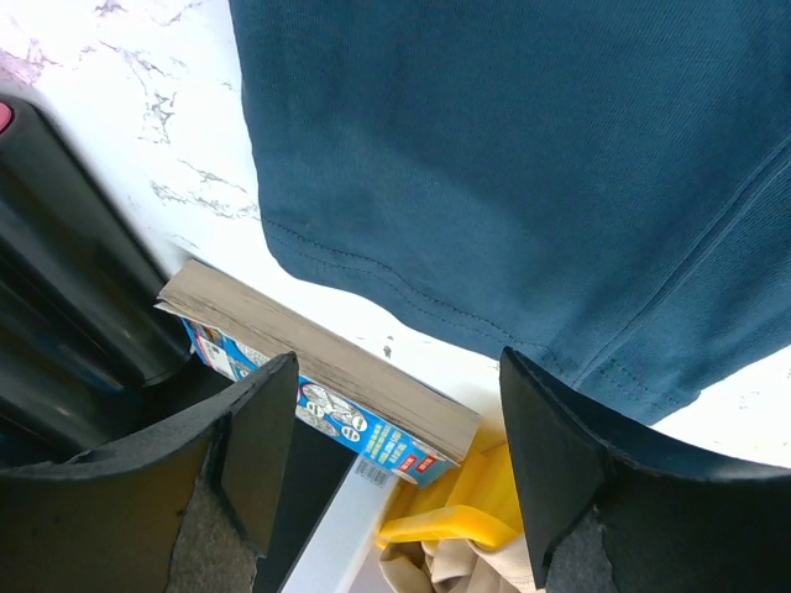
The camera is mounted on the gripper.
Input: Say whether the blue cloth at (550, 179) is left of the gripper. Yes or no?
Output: no
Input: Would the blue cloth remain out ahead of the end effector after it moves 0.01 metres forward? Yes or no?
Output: yes
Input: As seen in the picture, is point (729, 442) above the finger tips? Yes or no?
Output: no
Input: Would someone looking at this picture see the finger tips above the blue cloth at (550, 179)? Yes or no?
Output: no
